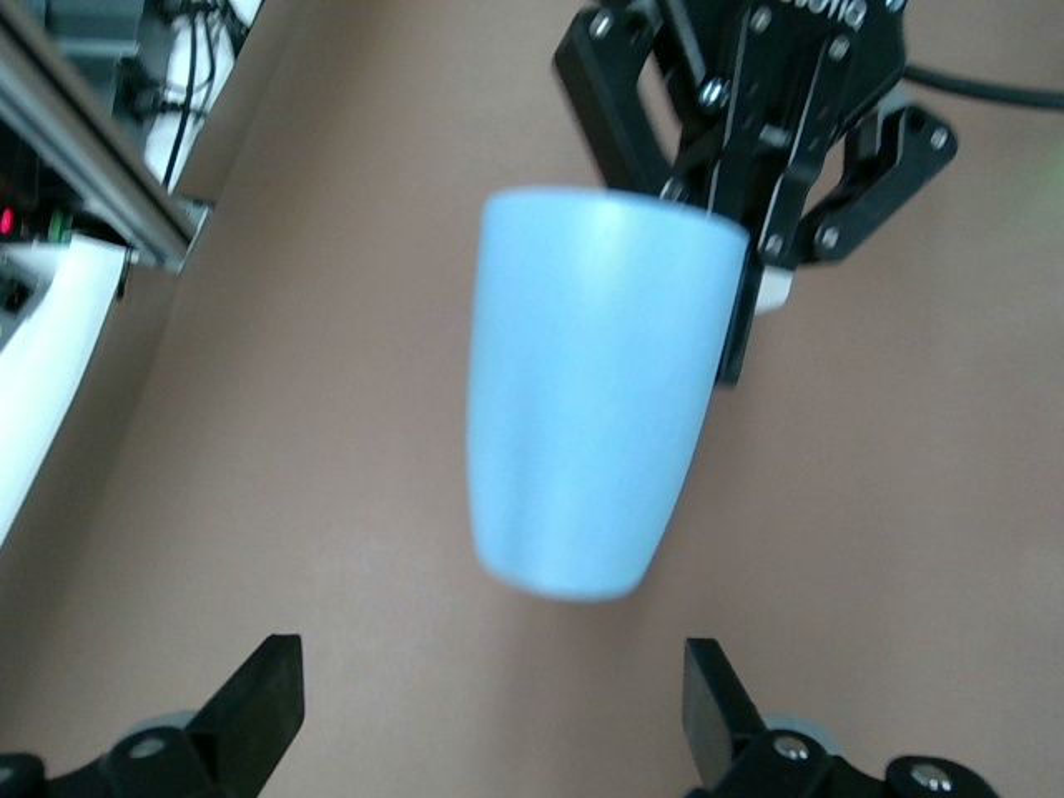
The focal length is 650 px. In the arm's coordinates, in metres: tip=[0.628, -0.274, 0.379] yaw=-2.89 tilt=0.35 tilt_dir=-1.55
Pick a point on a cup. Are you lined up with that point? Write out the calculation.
Cup: at (607, 290)
Where the gripper would land: (489, 595)
Gap right in the picture ≈ 0.031 m
Gap up in the picture ≈ 0.098 m
Picture right, in the arm's axes = (cos(yaw), sin(yaw)) = (cos(-2.89), sin(-2.89)) = (-0.969, -0.249)
Picture up, in the arm's axes = (-sin(yaw), cos(yaw)) = (0.249, -0.969)
Move = gap right × picture right + gap up × picture up = 0.031 × (-0.969, -0.249) + 0.098 × (0.249, -0.969) = (-0.006, -0.103) m
New position = tip + move = (0.628, -0.274) + (-0.006, -0.103) = (0.622, -0.377) m
Distance to move = √((-0.006)² + (-0.103)²) = 0.103 m
Lined up (within 0.02 m)? 0.103 ≥ 0.02, so no
